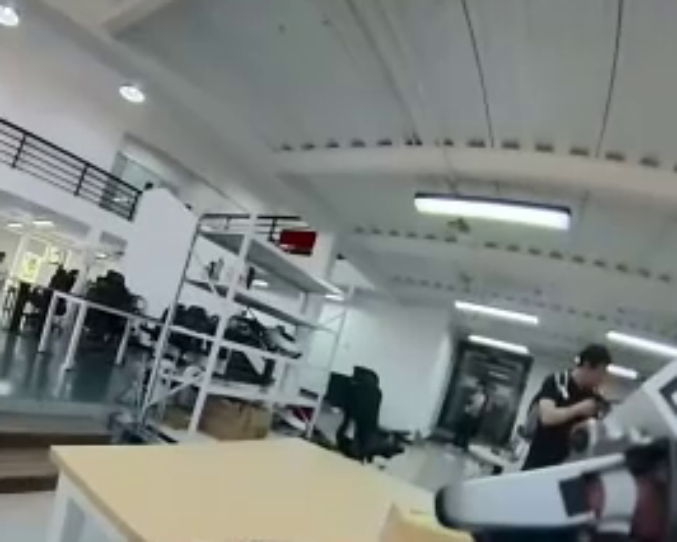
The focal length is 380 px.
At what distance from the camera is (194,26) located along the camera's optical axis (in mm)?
2267

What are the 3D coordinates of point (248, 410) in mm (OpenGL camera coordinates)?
(-712, -1139, -2925)

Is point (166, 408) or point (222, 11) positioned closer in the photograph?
point (222, 11)

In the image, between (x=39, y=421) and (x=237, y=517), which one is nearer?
(x=237, y=517)

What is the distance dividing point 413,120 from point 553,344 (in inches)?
147.59

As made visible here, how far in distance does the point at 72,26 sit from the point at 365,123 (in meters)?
2.147

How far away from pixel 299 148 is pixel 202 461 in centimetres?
326.4

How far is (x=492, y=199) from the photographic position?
299.1 centimetres

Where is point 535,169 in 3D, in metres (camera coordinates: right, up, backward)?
(1.406, 0.745, -2.758)

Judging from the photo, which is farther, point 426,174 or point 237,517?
point 426,174

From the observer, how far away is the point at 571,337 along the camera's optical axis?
499.9 centimetres

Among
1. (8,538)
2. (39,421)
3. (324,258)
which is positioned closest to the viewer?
(8,538)

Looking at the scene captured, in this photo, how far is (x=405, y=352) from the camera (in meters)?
4.994

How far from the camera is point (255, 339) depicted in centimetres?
313.4

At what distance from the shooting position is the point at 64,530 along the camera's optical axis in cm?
50.1

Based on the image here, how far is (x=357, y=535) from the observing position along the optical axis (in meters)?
0.671

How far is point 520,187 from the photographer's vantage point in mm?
3144

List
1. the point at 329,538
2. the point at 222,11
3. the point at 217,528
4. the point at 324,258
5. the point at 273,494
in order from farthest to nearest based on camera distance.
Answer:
the point at 324,258
the point at 222,11
the point at 273,494
the point at 329,538
the point at 217,528

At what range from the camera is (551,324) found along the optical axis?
16.625 feet

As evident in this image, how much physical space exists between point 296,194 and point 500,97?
2281 millimetres

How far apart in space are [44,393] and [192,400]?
1321 mm

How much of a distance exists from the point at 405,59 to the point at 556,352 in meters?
4.294

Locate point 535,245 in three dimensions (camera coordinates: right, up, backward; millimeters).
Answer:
(2125, 321, -4185)
